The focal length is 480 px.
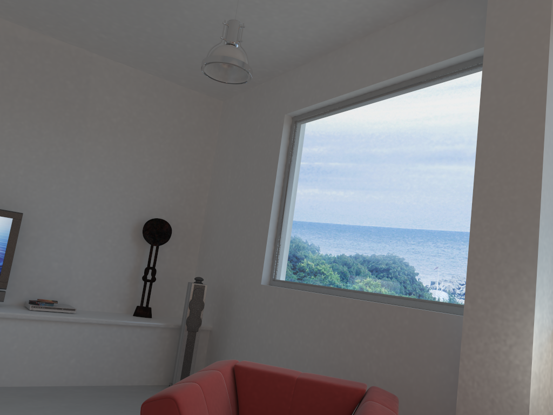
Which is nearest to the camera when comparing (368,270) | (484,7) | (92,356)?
(484,7)

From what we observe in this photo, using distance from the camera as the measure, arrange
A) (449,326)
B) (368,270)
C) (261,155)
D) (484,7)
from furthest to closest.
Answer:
(261,155) → (368,270) → (484,7) → (449,326)

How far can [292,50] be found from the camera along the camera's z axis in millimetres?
4724

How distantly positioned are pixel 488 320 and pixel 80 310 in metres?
4.16

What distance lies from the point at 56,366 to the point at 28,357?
0.87 feet

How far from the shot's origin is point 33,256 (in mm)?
4989

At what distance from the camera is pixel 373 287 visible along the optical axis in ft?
12.4

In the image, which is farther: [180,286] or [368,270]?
[180,286]

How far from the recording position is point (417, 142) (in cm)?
371

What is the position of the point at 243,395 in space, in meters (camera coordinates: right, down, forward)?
(-0.19, 1.07, 2.73)

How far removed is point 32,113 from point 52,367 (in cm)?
259

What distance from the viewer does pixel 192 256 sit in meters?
6.03

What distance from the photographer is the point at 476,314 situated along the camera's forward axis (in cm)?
270

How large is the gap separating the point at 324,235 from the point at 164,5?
250cm

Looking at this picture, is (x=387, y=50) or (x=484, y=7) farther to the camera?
(x=387, y=50)

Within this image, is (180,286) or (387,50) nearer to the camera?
(387,50)

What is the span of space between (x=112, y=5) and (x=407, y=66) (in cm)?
269

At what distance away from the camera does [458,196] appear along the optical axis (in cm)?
332

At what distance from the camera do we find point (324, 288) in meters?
4.22

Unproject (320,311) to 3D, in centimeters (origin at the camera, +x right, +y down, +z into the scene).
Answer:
(37, 88, 403)

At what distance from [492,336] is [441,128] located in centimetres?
161

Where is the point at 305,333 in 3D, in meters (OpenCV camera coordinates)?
(0.25, 1.09, 4.13)

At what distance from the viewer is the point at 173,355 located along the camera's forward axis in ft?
17.0
